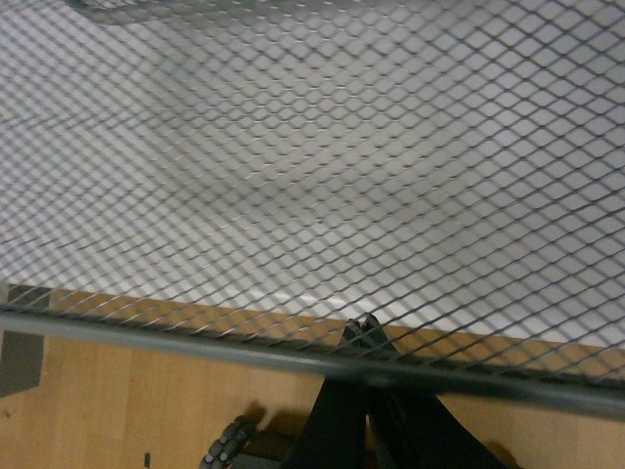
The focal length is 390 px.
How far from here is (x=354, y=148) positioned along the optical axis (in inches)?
6.13

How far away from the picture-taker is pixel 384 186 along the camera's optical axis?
0.153 metres

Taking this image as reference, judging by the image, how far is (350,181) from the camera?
156 mm

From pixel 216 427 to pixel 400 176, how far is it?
0.900 metres

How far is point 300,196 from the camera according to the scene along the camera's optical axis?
0.159 meters

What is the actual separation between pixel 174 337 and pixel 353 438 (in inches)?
1.60

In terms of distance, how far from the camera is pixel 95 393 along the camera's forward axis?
0.938 m

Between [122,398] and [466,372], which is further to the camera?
[122,398]

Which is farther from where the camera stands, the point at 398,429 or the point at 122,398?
the point at 122,398

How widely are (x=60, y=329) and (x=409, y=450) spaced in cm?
7.9

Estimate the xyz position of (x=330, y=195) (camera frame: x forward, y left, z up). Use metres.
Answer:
(0.157, -0.007, 0.017)

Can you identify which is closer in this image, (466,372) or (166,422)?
(466,372)

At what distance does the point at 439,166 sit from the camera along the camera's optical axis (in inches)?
5.77

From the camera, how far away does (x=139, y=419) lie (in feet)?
3.004

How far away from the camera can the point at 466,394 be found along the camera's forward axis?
8.1 cm

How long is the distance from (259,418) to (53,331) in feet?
2.855

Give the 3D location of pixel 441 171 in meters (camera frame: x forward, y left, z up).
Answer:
(0.146, -0.048, 0.025)
